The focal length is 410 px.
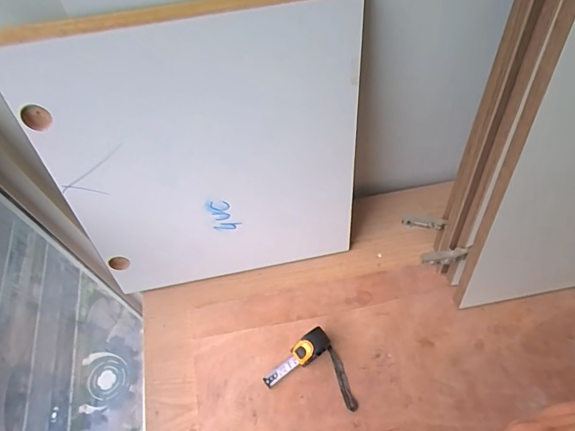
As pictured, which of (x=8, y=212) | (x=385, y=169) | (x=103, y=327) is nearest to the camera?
(x=8, y=212)

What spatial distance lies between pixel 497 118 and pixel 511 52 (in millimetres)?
82

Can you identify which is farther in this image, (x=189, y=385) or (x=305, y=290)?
(x=305, y=290)

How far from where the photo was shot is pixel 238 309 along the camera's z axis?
714mm

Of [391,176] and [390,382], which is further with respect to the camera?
[391,176]

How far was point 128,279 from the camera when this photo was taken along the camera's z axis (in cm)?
70.9

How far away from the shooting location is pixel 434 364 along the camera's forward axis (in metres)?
0.667

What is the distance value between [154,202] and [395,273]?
44.4 centimetres

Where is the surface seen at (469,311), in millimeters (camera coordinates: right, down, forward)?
(316, 168, 713)

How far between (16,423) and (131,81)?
1.666 ft

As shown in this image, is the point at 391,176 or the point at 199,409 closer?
the point at 199,409

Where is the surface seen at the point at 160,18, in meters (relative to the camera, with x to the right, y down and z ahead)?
(-0.142, -0.220, 0.450)

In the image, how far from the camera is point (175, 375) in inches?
26.56

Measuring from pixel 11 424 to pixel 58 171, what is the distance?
36.8 centimetres

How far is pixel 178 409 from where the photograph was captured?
0.649 metres

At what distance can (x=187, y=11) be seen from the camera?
44.5 cm

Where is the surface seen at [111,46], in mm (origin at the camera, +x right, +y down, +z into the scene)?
(-197, -189, 447)

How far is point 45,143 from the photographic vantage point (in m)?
0.494

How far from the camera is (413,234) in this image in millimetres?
816

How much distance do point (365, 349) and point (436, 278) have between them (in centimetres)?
18.8

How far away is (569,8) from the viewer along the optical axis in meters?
0.380

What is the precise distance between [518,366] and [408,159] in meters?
0.394

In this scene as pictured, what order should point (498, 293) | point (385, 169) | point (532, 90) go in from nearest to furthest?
point (532, 90) → point (498, 293) → point (385, 169)
